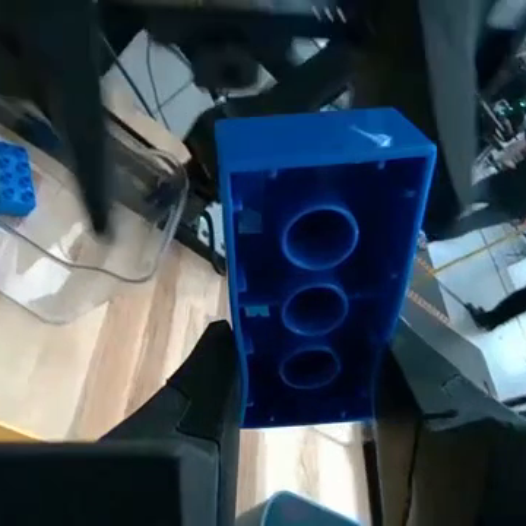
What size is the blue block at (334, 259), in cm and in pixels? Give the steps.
Actual size ≈ 5.5 cm
Opposite edges: (323, 113), (346, 419)
Size in the image = √((346 − 323)² + (419 − 113)²) = 307 px
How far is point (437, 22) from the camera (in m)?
0.105
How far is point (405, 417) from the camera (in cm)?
6.5
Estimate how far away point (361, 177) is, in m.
0.073
